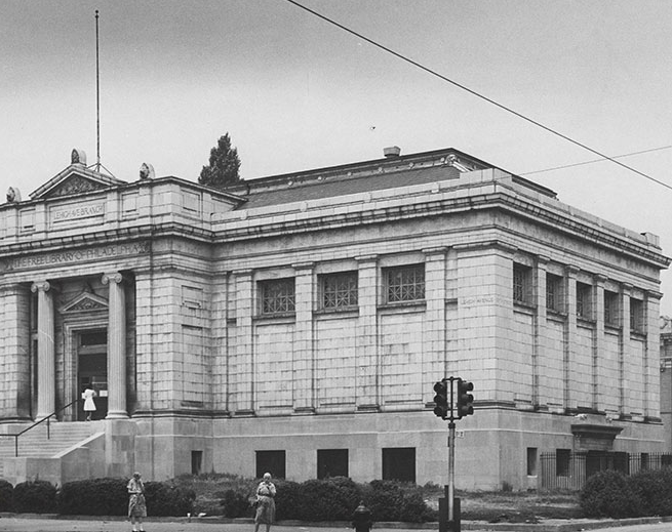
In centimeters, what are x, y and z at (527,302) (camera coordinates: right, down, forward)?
(722, 140, 4895)

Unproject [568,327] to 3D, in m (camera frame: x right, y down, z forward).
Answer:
(9.18, 2.44, 51.34)

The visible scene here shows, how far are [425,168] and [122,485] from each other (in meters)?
20.3

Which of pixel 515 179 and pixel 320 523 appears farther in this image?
pixel 515 179

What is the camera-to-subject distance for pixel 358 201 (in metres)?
49.6

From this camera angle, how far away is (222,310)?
52.7m

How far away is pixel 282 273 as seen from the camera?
5141cm

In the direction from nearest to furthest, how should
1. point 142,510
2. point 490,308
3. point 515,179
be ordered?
point 142,510 → point 490,308 → point 515,179

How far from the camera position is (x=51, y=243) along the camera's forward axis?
53506 mm

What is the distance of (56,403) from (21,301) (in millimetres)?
4687

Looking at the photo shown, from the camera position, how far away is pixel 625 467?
54484mm

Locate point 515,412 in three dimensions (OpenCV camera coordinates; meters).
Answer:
(6.45, 5.28, 46.54)

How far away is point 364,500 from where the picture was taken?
1372 inches

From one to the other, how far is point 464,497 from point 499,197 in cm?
1074

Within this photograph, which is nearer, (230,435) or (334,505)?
(334,505)

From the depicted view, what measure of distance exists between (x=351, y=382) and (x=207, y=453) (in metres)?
7.02

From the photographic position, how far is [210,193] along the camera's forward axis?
53.7 meters

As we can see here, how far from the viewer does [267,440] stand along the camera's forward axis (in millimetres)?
50925

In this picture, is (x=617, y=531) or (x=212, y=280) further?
(x=212, y=280)

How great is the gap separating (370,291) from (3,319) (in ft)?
55.8

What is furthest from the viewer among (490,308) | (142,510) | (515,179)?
(515,179)

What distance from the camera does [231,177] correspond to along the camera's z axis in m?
68.7

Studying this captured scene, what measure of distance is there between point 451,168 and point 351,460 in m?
12.4
